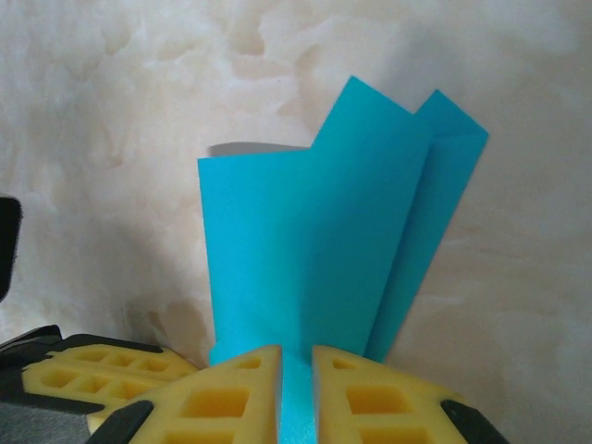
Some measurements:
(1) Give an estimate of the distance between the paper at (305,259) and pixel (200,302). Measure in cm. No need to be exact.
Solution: 6 cm
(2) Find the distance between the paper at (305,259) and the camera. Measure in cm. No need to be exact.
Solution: 10 cm
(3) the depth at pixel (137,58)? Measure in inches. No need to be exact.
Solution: 5 in
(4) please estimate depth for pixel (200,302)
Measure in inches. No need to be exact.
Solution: 5 in
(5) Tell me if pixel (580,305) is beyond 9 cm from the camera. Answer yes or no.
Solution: no
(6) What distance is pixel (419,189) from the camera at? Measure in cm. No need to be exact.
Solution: 8 cm
